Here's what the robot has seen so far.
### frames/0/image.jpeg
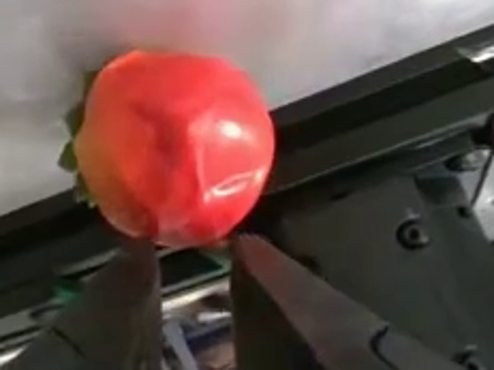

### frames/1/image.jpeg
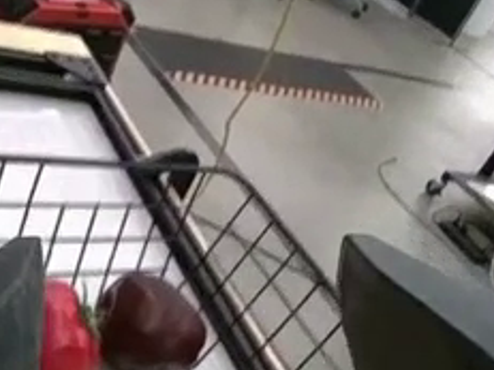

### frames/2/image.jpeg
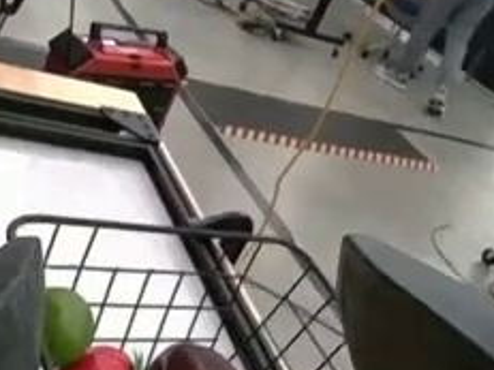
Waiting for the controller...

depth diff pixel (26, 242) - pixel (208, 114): -346.7 cm
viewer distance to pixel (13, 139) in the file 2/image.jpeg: 72.3 cm
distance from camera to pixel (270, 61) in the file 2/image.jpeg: 486.1 cm
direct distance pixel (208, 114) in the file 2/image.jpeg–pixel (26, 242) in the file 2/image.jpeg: 349.1 cm
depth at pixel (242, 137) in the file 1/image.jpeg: 320.9 cm
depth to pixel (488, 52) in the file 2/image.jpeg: 604.4 cm
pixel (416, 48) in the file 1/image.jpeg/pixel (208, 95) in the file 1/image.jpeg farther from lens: pixel (416, 48) in the file 1/image.jpeg
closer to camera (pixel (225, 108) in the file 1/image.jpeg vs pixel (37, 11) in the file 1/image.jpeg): pixel (37, 11) in the file 1/image.jpeg
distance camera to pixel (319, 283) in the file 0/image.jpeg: 9.0 cm
